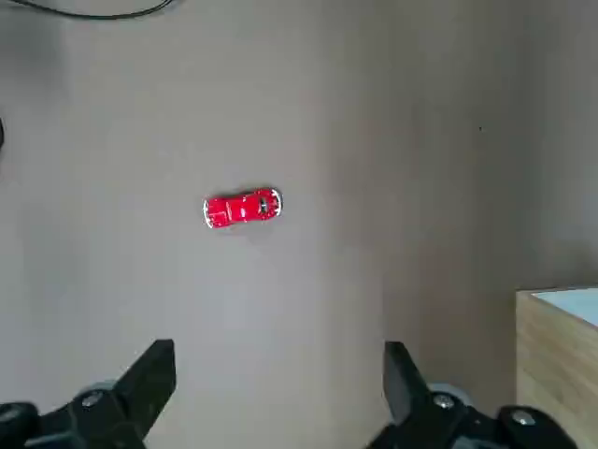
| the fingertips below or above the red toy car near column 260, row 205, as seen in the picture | Below |
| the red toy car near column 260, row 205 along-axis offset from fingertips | 0.384 m |
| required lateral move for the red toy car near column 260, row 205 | Left |
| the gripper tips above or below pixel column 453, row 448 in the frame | Above |
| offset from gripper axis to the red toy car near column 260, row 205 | Left by 0.058 m, up by 0.038 m |
